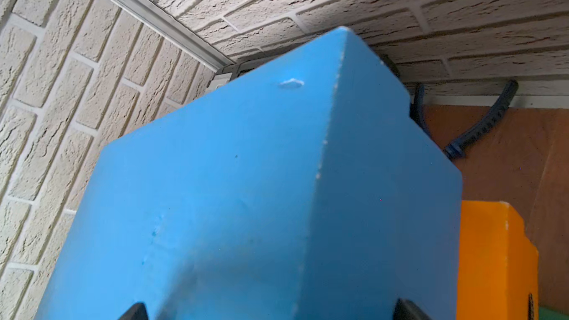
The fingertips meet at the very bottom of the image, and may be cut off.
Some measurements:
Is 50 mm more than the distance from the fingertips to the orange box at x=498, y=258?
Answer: nope
